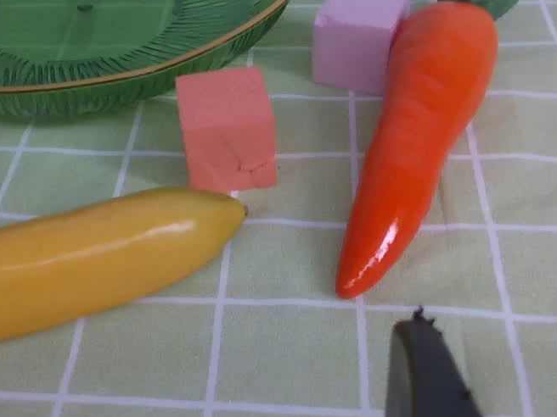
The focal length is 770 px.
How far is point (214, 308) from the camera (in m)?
0.271
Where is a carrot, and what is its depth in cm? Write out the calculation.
Pixel: (444, 50)
Endpoints: (388, 71), (479, 104)
Size in pixels = sqrt((479 - 388)^2 + (104 - 71)^2) = 97 px
Real size: about 3.8 cm
Distance = focal length * real size / size in pixels = 770 * 3.8 / 97 = 30.2 cm
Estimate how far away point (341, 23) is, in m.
0.334
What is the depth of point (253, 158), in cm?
30.0
